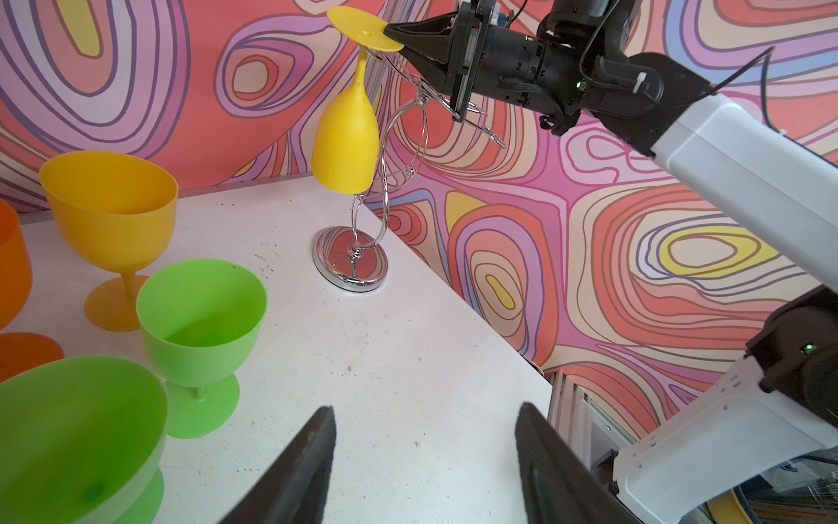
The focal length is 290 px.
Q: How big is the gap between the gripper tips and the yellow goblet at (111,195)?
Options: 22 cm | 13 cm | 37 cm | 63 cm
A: 37 cm
